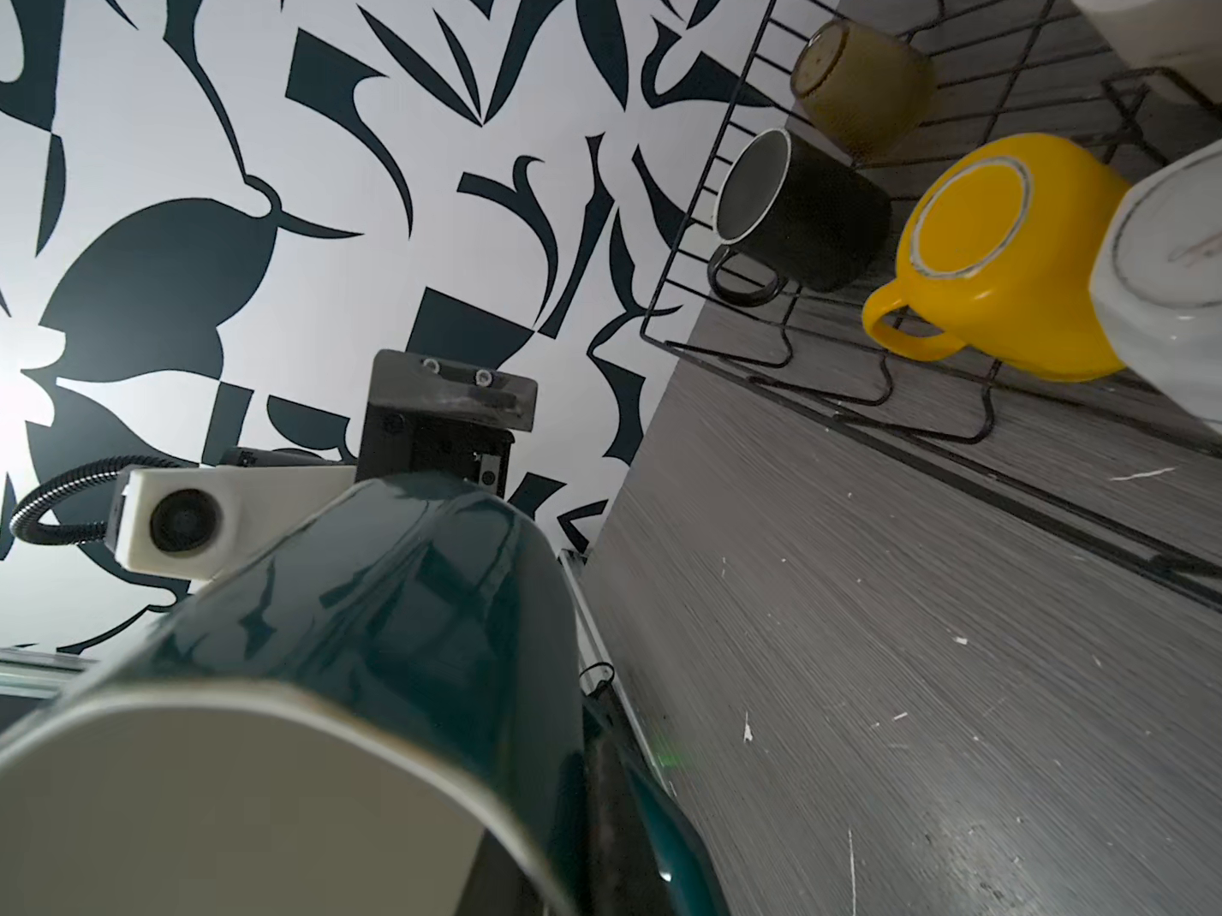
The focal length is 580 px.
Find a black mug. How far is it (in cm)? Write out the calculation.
Position in the image: (801, 214)
Edges: (720, 193), (856, 277)
Size in pixels = sqrt((856 - 720)^2 + (277 - 193)^2) = 160 px
Real size ≈ 11.4 cm
Distance = focal length * real size / size in pixels = 580 * 11.4 / 160 = 41.3 cm
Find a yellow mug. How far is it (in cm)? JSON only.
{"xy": [1007, 225], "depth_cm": 22.8}
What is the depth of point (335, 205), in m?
0.557
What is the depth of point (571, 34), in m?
0.559
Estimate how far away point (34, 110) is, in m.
0.478
